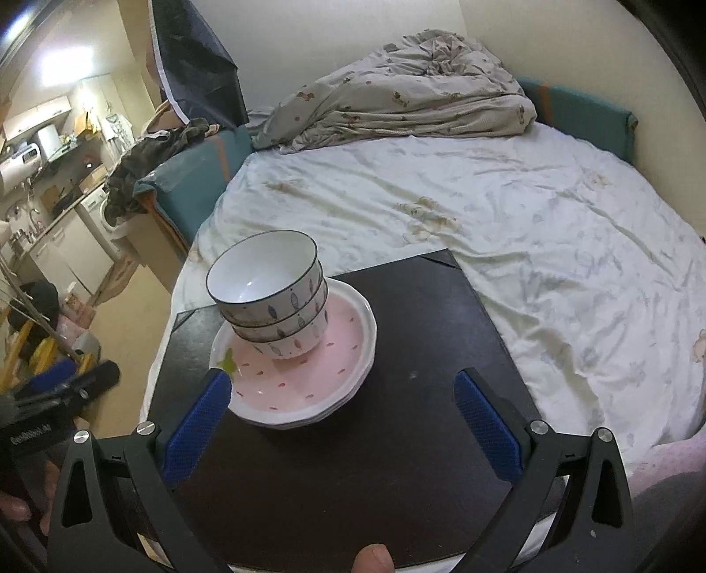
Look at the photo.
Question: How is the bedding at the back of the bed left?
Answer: bunched up in a heap

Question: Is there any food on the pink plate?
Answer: no

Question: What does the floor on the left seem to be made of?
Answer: wood or wood-look vinyl

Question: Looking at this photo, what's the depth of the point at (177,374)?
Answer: 34.3 cm

